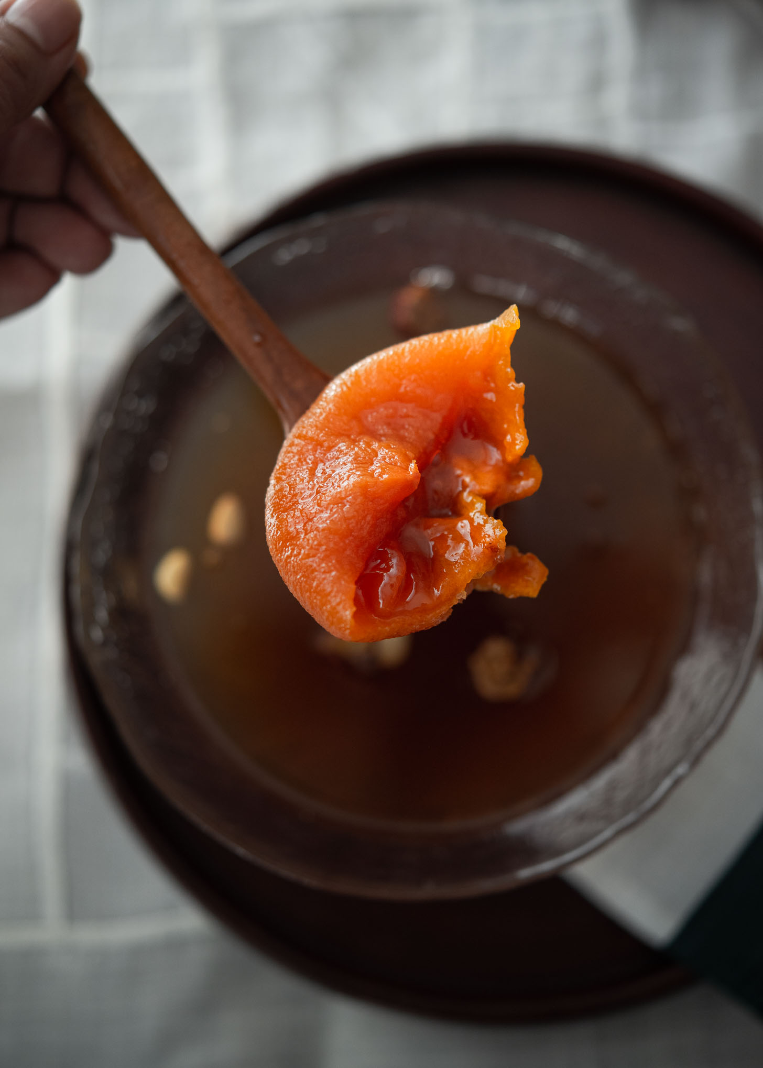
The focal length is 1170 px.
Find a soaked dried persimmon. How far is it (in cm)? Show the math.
Location: (406, 486)
Endpoints: (329, 630), (512, 306)
Span in pixels = sqrt((512 - 329)**2 + (630 - 306)**2) = 372 px
Physical span ~ 5.7 cm
Distance = focal length * physical span / span in pixels = 1170 * 5.7 / 372 = 17.9 cm
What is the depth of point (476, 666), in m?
0.240
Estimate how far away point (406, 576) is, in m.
0.179
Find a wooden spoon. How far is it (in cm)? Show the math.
Location: (186, 252)
Endpoints: (58, 89), (308, 406)
Span in pixels = sqrt((308 - 58)**2 + (406 - 89)**2) = 404 px
Physical span ~ 7.1 cm
Distance = focal length * physical span / span in pixels = 1170 * 7.1 / 404 = 20.6 cm
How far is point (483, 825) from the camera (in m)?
0.238
